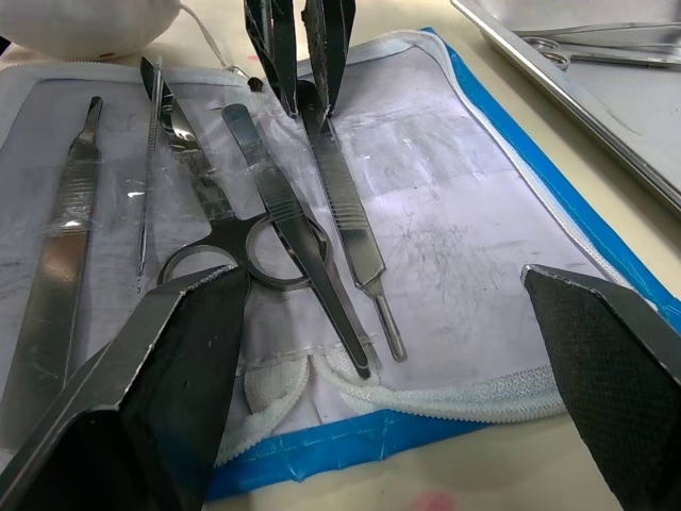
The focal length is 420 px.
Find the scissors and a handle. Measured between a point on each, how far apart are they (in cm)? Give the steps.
Scissors: at (230, 236), depth ≈ 11.2 cm
Handle: at (388, 324), depth ≈ 9.6 cm
Difference across the image ≈ 4.6 cm
Depth difference = 11.2 - 9.6 = 1.6 cm
Distance = √(difference across the image² + depth difference²) = √(4.6² + 1.6²) = 4.9 cm
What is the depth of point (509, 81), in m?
0.18
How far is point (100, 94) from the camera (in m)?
0.15
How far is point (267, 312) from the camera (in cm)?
10.0
